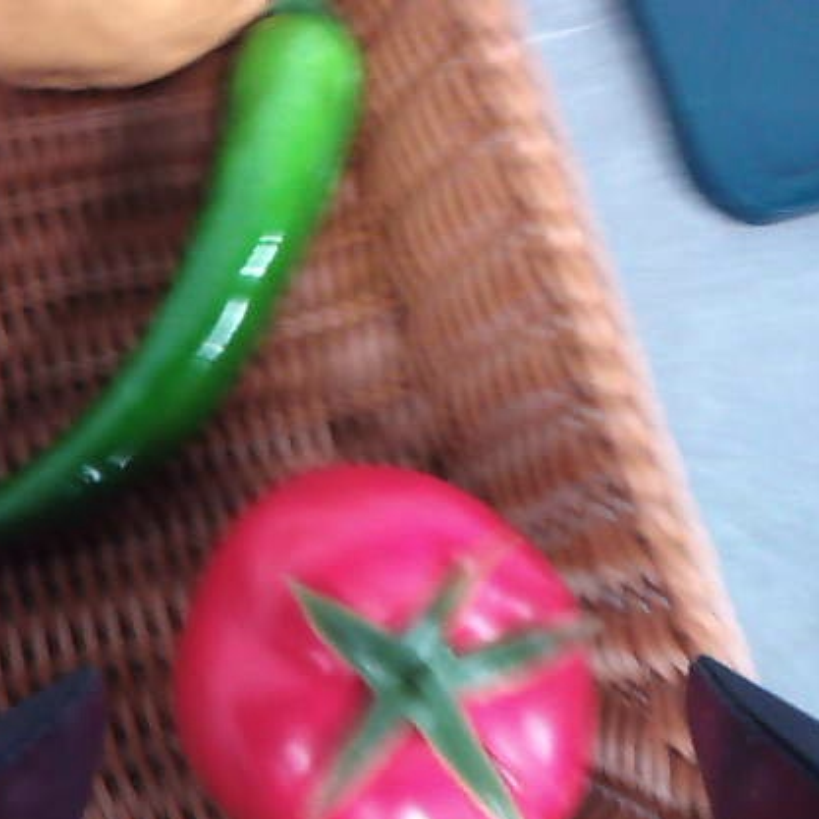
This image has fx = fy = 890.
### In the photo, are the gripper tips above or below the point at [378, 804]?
Above

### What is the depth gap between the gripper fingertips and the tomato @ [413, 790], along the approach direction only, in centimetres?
1.7 cm

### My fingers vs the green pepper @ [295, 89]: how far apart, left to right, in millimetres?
Left 25 mm

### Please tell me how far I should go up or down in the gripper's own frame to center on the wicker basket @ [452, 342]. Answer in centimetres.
Up 2.4 cm

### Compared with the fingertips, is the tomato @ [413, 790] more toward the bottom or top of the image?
Bottom

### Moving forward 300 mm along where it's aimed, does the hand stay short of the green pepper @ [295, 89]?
No

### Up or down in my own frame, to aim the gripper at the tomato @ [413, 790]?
Down

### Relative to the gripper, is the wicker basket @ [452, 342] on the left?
No

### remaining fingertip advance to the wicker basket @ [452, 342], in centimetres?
11.0 cm

